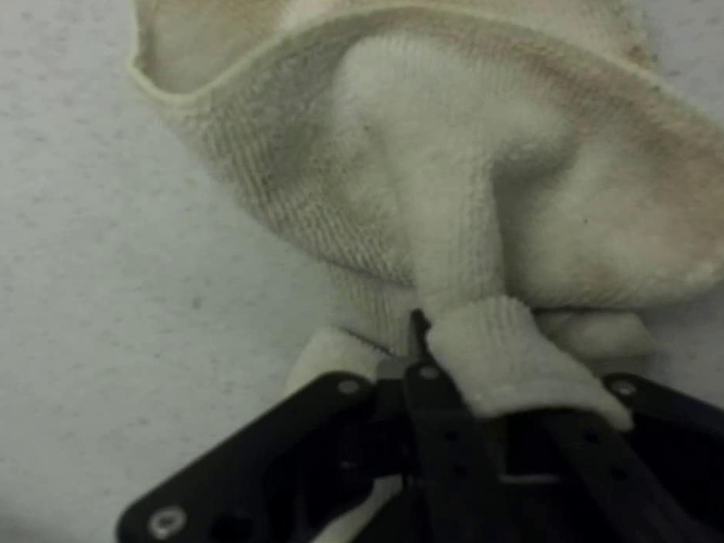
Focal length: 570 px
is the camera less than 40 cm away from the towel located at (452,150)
yes
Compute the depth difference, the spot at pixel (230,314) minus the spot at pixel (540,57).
4.7 cm
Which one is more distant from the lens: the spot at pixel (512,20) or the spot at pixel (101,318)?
the spot at pixel (101,318)
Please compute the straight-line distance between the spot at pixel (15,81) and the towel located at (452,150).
13.6 cm
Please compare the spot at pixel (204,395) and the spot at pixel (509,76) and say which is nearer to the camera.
the spot at pixel (509,76)
